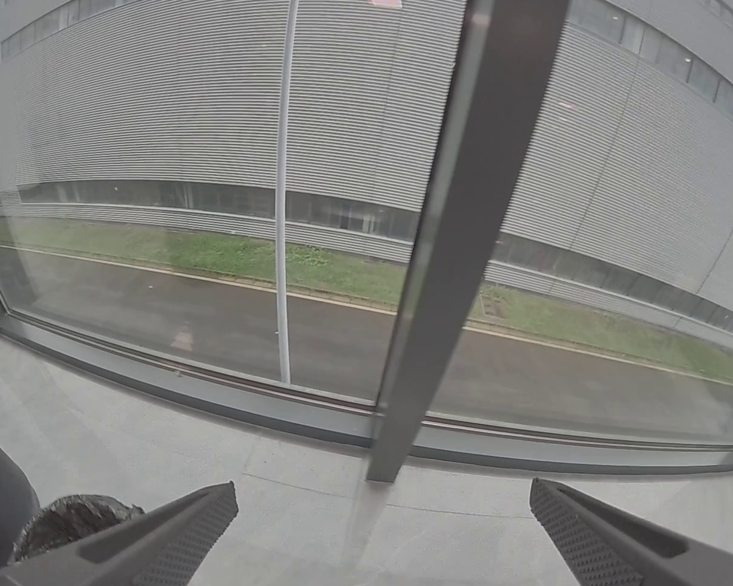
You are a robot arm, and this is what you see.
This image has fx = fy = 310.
Depth of pixel (247, 138) from the viewer, in centimeters?
45.1
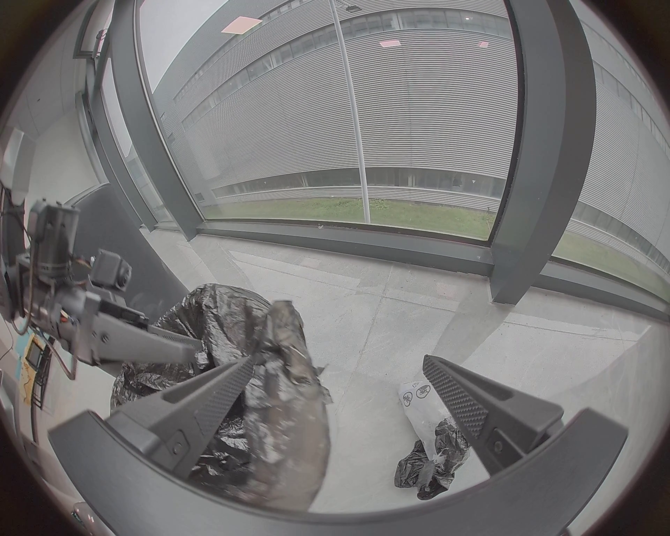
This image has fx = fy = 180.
Depth of pixel (479, 321) from the viewer, in centimeters?
31.8
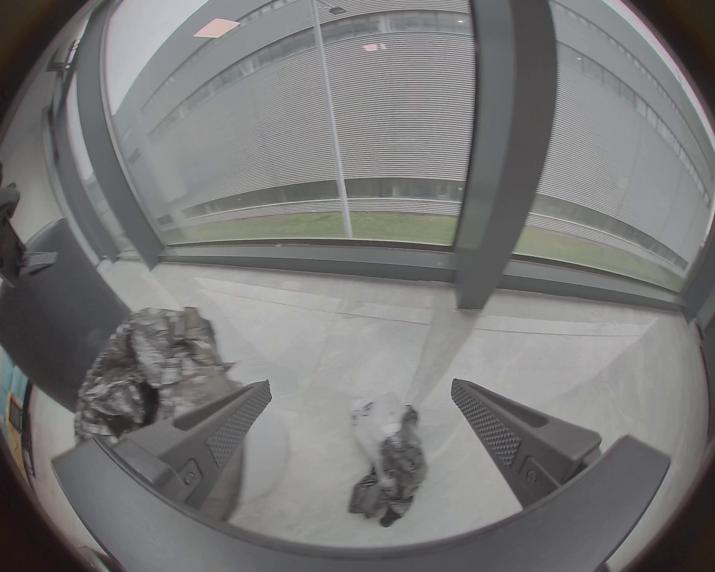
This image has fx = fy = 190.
Depth of pixel (244, 289) from the viewer, in centimeters?
53.3
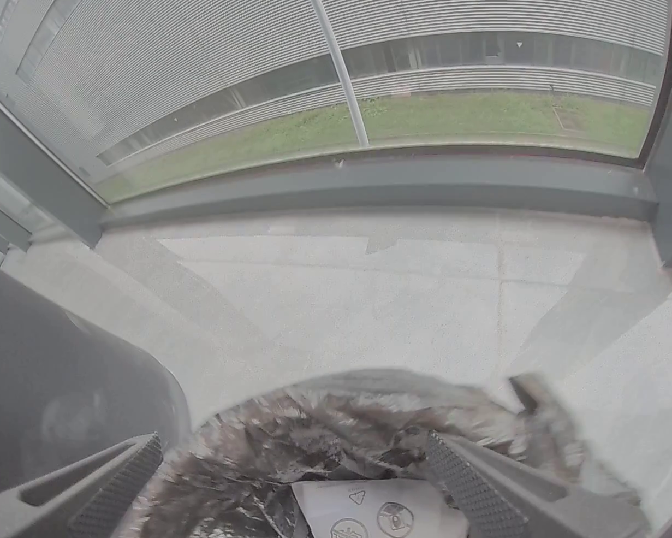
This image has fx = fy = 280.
Depth of pixel (158, 63) from the viewer, in centimeters?
38.6
